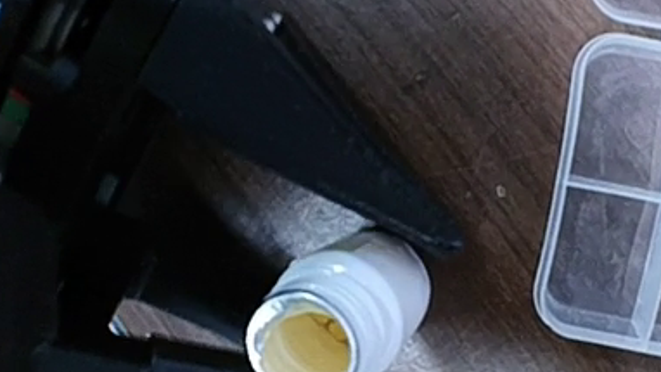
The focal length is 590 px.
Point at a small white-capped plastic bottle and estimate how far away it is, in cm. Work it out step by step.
Position in the image: (346, 303)
Endpoints: (282, 277), (395, 357)
Apparent size = sqrt((395 - 282)^2 + (357 - 277)^2) = 138 px
True size ≈ 2.7 cm
Distance = focal length * true size / apparent size = 590 * 2.7 / 138 = 11.5 cm
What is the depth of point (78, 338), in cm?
11.5
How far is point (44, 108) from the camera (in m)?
0.093
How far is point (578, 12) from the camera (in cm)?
12.4
